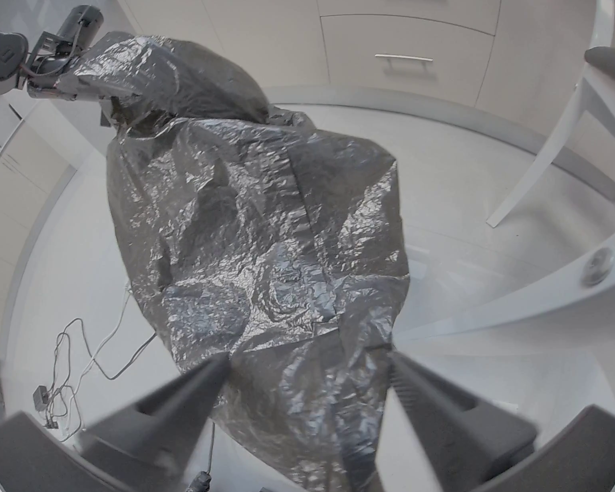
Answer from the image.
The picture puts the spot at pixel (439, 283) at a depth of 37.4 cm.
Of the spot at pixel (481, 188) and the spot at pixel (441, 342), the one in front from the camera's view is the spot at pixel (441, 342).
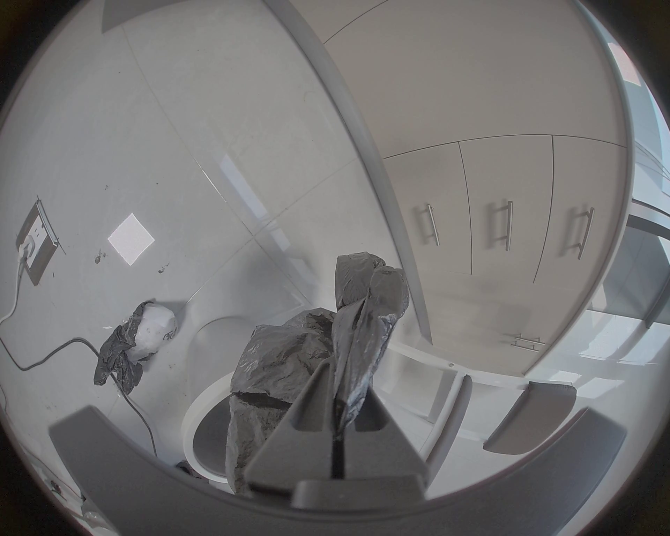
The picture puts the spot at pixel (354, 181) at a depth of 56.7 cm.
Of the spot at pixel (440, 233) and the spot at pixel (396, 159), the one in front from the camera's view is the spot at pixel (396, 159).
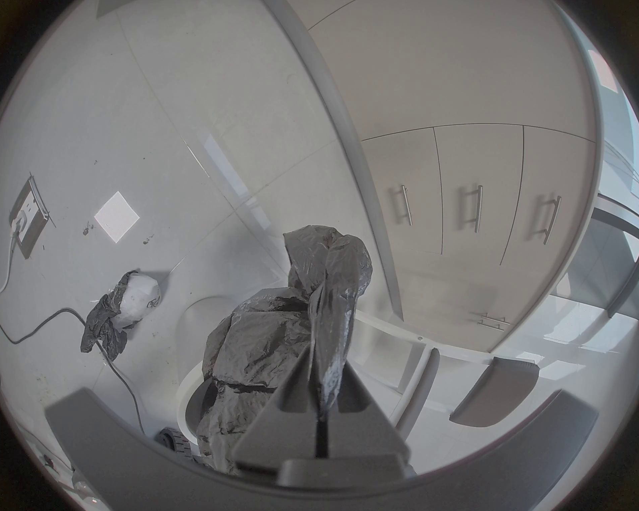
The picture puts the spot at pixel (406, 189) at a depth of 49.8 cm.
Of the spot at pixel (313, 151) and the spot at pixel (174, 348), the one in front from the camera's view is the spot at pixel (174, 348).
